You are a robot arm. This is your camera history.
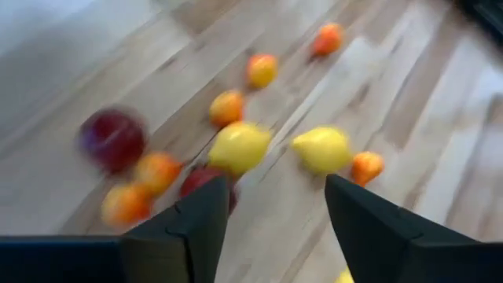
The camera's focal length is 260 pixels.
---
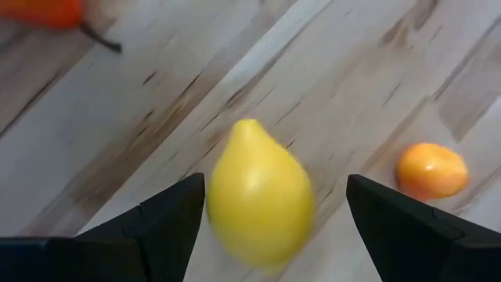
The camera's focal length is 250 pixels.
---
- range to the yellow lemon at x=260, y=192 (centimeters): 9
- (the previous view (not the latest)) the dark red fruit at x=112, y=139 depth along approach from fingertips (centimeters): 7
